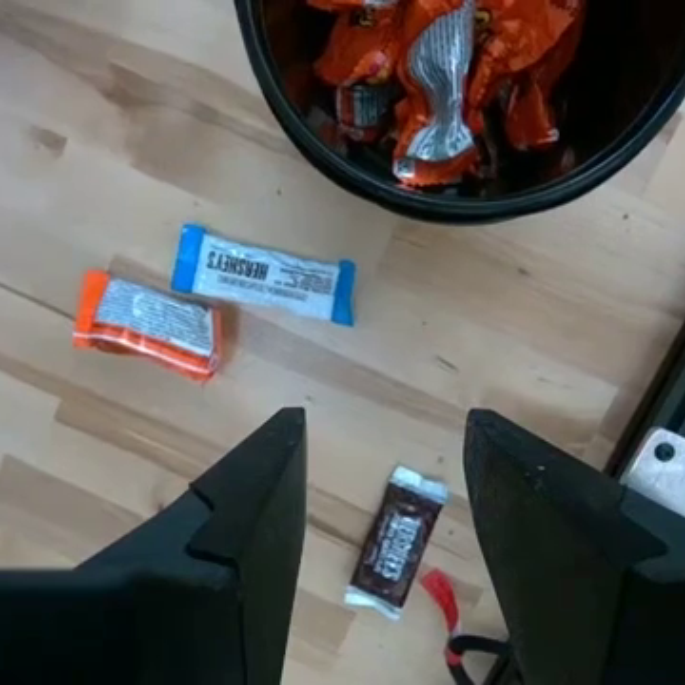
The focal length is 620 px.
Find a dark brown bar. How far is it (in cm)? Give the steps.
Location: (394, 543)
Edges: (372, 608), (423, 474)
Apparent size = √((423 - 372)² + (608 - 474)²) = 143 px
Physical size ≈ 7.7 cm
Depth = focal length · physical size / apparent size = 620 · 7.7 / 143 = 33.4 cm
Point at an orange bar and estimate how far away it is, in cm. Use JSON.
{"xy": [147, 326], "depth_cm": 31.2}
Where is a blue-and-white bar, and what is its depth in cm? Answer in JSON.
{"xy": [263, 276], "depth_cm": 30.5}
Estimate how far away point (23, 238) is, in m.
0.325
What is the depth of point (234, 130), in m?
0.309
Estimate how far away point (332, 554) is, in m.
0.341
